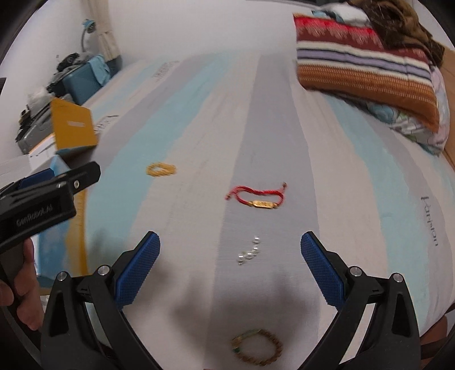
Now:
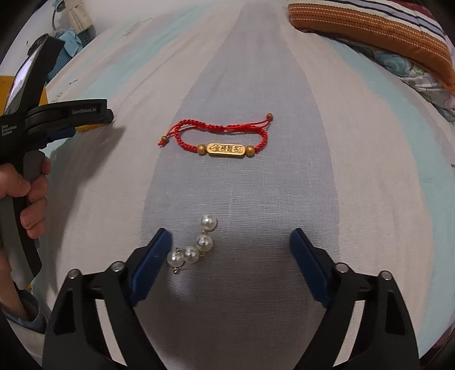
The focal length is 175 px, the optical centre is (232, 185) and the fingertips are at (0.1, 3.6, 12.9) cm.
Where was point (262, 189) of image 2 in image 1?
[281, 225]
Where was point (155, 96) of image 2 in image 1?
[213, 161]
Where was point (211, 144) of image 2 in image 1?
[255, 201]
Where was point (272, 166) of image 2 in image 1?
[286, 213]
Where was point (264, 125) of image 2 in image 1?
[282, 190]
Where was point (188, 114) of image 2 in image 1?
[240, 181]
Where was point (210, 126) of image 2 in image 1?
[254, 191]
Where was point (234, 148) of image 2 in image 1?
[267, 204]
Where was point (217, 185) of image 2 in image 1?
[259, 223]
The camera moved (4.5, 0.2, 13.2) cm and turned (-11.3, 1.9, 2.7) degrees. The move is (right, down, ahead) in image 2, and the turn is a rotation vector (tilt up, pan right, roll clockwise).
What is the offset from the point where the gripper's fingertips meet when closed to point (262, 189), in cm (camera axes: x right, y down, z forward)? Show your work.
In image 1: (281, 225)
Lens distortion: too large to triangulate
Depth by eye ≈ 12.4 cm
Right of the camera = (x - centre x) · depth / focal length = (262 - 232) · 12.4 / 175 = 2.1 cm
Down from the camera = (y - centre y) · depth / focal length = (189 - 185) · 12.4 / 175 = 0.3 cm
Offset = (right, down, depth) - fingertips = (2.1, 0.3, 12.4) - (0.1, 3.6, 12.9) = (2.0, -3.3, -0.5) cm
Between the fingers? no
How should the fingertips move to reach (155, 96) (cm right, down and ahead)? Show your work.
In image 1: (213, 161)
Lens distortion: too large to triangulate
Depth by eye ≈ 18.3 cm
Right of the camera ≈ -9.5 cm
Down from the camera ≈ -11.0 cm
Offset = (right, down, depth) - fingertips = (-9.5, -11.0, 18.3) - (0.1, 3.6, 12.9) = (-9.6, -14.6, 5.4) cm
Between the fingers? no
